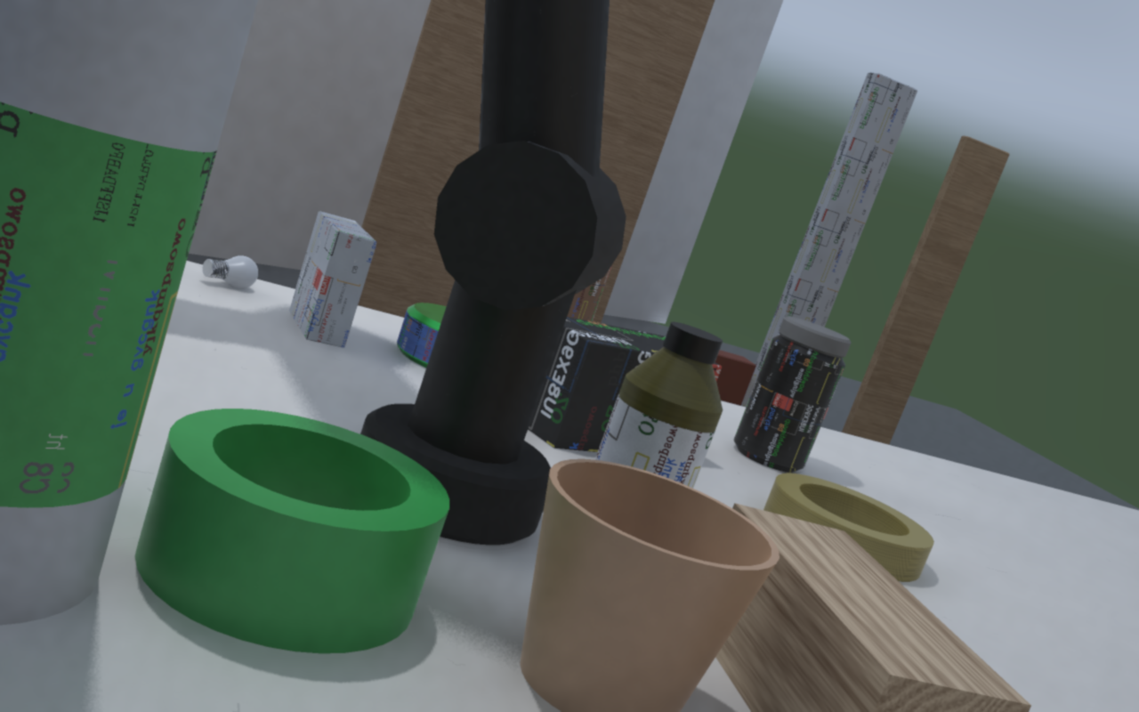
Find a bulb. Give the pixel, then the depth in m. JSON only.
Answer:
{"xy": [232, 271], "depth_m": 0.847}

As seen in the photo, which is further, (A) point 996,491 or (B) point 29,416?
(A) point 996,491

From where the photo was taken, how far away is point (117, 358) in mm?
342

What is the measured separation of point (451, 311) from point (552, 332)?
0.161 ft

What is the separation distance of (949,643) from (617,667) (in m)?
0.137

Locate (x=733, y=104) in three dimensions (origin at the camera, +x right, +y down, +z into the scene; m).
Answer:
(0.820, -1.256, 5.637)

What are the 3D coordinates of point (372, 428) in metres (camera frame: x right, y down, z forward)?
(-0.095, 0.035, 0.544)

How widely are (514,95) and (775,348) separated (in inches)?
16.88

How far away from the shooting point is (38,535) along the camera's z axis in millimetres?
344

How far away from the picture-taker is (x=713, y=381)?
60.9 centimetres

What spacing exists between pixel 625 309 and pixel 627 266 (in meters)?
0.235

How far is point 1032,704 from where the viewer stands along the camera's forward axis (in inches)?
22.83

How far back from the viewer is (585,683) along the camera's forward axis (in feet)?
1.323

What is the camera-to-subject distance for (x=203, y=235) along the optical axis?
3.764 meters

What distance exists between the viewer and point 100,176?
0.316 m

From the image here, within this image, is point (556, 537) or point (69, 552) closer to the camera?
point (69, 552)

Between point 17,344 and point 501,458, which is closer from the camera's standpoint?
point 17,344

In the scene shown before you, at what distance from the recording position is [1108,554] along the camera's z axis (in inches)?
39.58
